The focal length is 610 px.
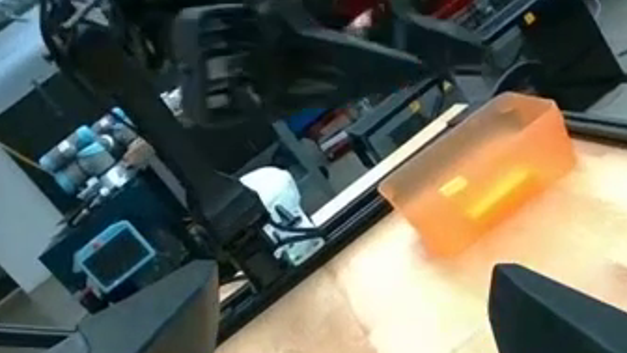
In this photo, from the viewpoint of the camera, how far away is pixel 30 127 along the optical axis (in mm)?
4649

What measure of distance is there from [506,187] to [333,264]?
25.6 cm

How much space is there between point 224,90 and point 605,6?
12.191 ft

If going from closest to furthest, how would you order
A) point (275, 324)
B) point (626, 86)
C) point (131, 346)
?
point (131, 346)
point (275, 324)
point (626, 86)

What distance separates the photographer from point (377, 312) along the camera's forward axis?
23.78 inches

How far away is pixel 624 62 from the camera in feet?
9.03

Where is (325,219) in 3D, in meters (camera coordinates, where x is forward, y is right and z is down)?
(0.855, 0.017, 0.061)

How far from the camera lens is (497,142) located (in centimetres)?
68.3

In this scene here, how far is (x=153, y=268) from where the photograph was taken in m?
2.80

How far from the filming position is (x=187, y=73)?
282mm

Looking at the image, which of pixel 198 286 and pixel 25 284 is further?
pixel 25 284

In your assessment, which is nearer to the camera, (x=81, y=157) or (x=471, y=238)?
(x=471, y=238)

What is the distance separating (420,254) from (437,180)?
0.335 feet

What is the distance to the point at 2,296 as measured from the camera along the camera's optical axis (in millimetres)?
4729

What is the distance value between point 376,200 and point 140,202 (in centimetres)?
209.1

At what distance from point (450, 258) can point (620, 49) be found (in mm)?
2725

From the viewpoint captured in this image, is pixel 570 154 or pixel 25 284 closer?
pixel 570 154

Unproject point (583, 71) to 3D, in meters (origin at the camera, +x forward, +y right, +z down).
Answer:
(2.606, 1.160, -0.450)

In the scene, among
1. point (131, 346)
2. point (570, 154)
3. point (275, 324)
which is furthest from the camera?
point (275, 324)

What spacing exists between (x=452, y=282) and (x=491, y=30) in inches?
83.11

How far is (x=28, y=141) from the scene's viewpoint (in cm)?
465.2

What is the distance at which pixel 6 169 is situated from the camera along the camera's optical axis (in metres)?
4.76

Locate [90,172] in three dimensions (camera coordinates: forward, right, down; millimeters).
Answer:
(2685, -1002, -16)
